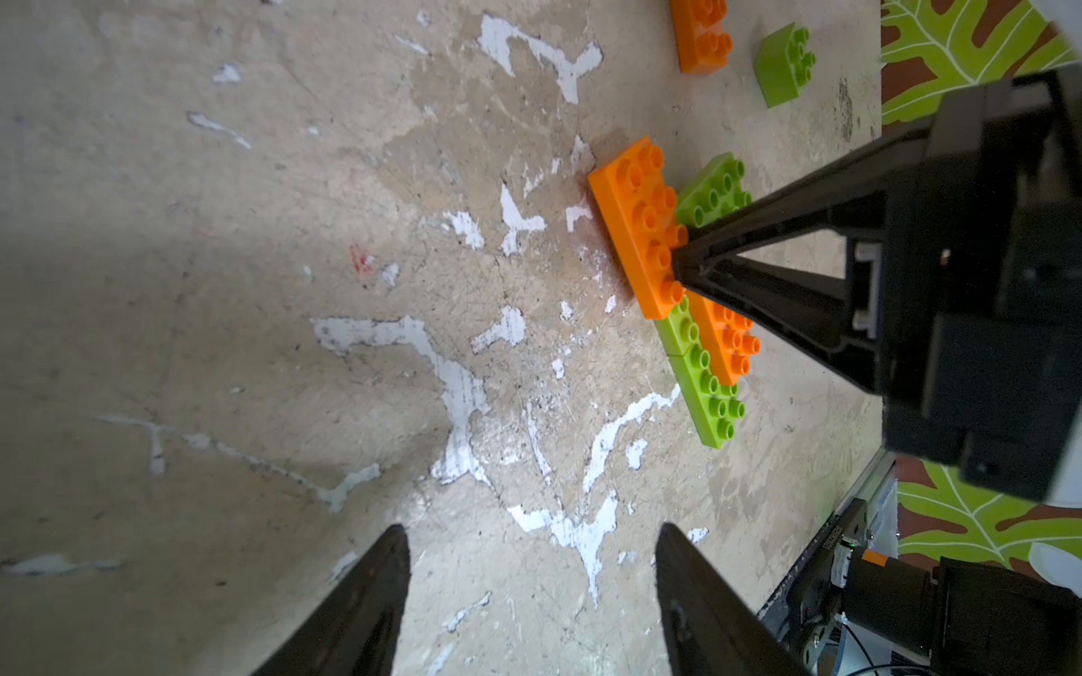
approx. length of the top orange brick located at 637,200: 6 centimeters.
sensor-to-top orange brick located at 637,200 distance: 15 centimeters.
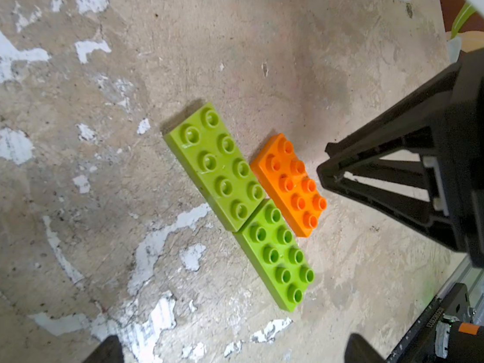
approx. length of the longer lime green brick located at 202,143: 6 centimeters.
sensor-to-longer lime green brick located at 202,143 distance: 16 centimeters.
